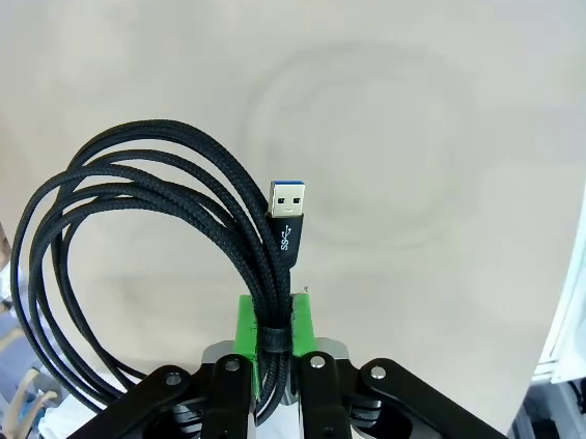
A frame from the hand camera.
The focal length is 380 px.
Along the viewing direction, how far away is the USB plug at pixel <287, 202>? Roughly 13.4 cm from the viewpoint.
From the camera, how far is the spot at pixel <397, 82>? Looks like 24.4 cm.
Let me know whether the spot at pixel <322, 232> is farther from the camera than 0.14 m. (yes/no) Yes.
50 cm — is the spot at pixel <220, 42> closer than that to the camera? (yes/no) Yes.
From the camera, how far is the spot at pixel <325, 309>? The depth is 33.6 cm.
